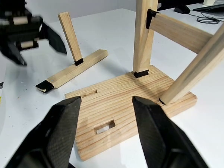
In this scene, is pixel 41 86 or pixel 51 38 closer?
pixel 51 38

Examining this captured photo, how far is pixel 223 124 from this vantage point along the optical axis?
191 mm

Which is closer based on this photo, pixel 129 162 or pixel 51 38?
pixel 129 162

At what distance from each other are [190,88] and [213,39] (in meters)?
0.08

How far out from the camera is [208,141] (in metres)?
0.17

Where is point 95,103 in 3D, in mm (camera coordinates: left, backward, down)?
(33, -219, 38)

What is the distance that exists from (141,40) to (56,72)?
258 mm

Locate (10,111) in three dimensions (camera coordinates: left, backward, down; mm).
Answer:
(225, -243, 61)

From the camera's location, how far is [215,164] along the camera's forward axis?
14.9cm

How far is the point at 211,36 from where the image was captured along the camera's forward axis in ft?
0.43

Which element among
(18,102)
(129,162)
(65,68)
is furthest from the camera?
(65,68)

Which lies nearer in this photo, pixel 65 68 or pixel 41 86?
pixel 41 86

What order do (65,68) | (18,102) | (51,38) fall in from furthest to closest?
(65,68)
(18,102)
(51,38)

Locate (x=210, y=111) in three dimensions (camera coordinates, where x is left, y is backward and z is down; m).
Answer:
(-0.187, -0.213, 0.052)

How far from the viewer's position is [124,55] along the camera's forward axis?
15.50 inches

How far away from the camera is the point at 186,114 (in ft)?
0.70

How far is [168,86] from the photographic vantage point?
9.38 inches

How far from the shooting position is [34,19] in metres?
0.19

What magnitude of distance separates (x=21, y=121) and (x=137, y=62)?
0.27m

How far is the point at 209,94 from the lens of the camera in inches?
9.64

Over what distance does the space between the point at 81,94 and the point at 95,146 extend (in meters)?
0.11

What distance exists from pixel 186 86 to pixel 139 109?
0.12 metres

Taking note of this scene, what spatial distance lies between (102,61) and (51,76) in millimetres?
156
